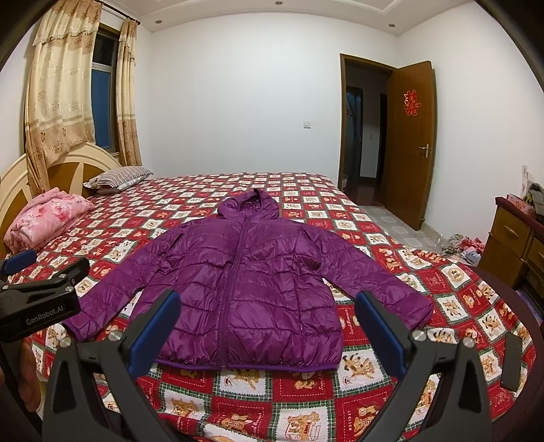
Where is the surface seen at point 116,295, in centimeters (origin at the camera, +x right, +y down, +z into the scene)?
(-28.9, 12.2, 31.5)

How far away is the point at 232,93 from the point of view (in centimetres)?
176.5

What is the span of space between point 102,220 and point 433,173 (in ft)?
8.639

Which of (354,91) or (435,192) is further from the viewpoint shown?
(354,91)

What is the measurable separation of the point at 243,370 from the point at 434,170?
230.1cm

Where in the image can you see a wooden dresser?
[517,238]

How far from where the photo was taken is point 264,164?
209.2 cm

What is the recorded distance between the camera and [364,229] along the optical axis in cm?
62.7

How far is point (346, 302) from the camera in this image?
0.351 metres

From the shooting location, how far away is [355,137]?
9.753 feet

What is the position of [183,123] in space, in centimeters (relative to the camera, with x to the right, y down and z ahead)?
(-84.3, -111.8, 181.9)

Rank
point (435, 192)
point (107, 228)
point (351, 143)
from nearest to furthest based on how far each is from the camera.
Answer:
point (107, 228), point (435, 192), point (351, 143)

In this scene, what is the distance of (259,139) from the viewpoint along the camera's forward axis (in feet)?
6.524

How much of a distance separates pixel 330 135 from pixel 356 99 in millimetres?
1529

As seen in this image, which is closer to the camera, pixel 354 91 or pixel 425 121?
pixel 425 121

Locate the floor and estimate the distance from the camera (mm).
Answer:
[395, 225], 2012 mm

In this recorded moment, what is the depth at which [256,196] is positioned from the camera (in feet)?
2.578

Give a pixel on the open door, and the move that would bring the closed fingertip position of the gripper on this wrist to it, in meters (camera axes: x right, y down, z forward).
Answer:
[408, 143], offset (1.644, -1.062, 1.688)

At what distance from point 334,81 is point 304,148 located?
2.976ft

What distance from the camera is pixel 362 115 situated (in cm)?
281.9
